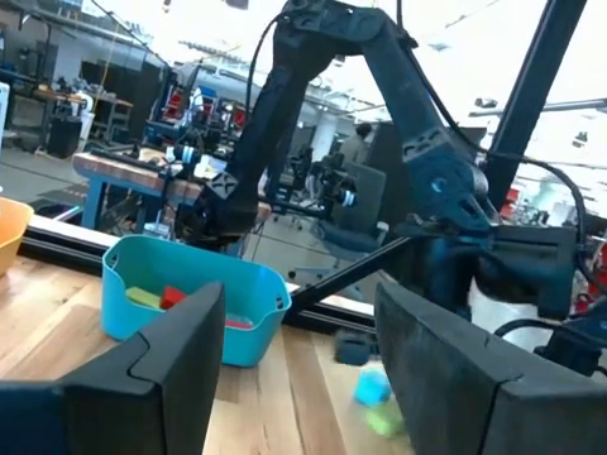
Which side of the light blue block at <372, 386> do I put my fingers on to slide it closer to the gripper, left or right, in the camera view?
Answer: Right
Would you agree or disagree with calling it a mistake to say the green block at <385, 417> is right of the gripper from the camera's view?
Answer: Disagree
